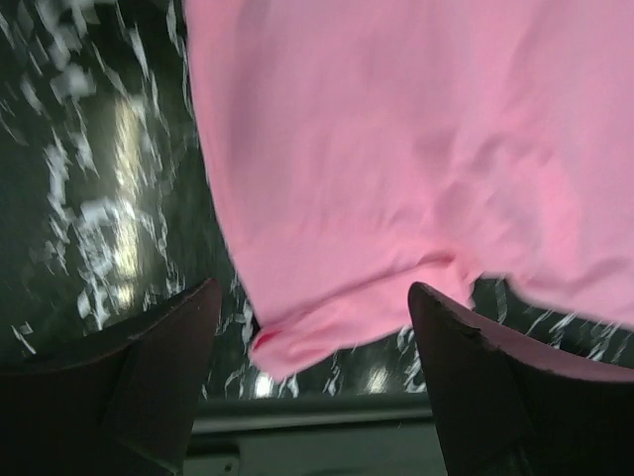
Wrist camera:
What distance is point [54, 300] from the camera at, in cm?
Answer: About 26.0 centimetres.
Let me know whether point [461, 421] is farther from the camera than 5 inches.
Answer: No.
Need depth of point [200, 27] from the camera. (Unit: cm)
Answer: About 22.6 centimetres.
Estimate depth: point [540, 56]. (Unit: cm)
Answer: About 28.4 centimetres.
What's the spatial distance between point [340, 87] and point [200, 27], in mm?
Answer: About 93 millimetres.
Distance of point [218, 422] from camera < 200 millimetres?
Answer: No.
